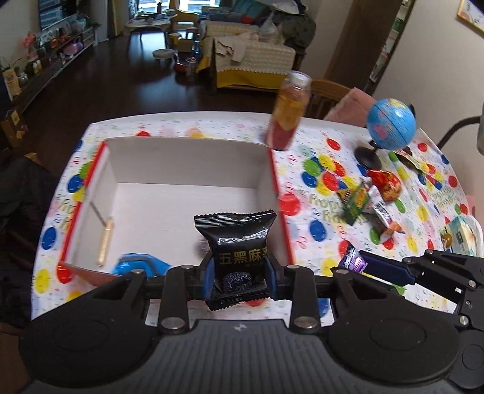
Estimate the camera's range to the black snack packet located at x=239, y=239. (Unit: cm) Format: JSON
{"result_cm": 13.7}
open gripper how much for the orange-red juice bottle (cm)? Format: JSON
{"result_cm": 6.2}
